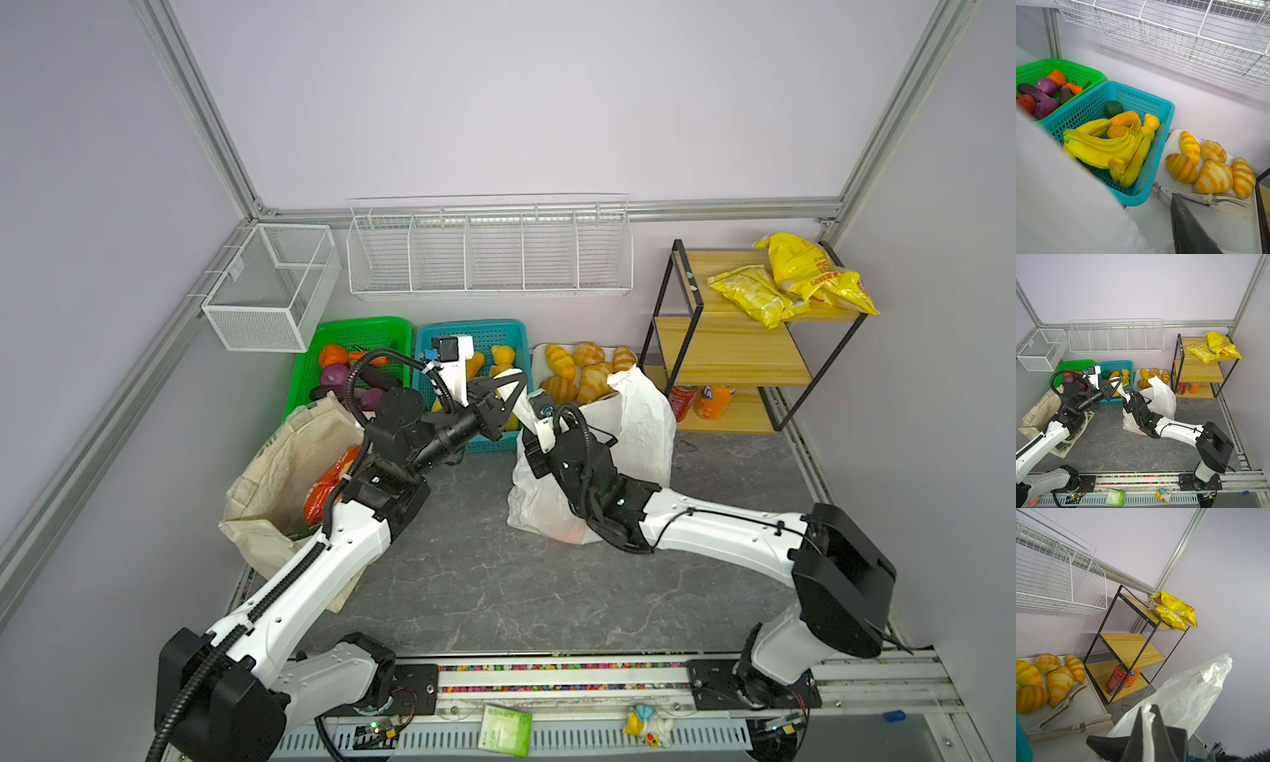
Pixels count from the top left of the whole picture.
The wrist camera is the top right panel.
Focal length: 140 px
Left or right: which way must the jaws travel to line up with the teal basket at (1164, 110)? Right.
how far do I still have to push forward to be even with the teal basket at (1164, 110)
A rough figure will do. About 0.39 meters.
